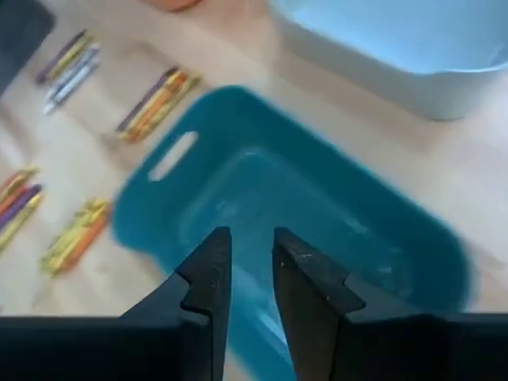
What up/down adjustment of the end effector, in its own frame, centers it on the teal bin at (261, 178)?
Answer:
down 0.038 m
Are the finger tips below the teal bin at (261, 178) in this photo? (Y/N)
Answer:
Y
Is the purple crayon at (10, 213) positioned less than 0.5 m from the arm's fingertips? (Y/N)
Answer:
Y
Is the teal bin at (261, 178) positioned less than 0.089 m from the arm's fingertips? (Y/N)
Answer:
N
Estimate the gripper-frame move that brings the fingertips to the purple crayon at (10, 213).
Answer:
left 0.259 m; down 0.108 m; forward 0.263 m
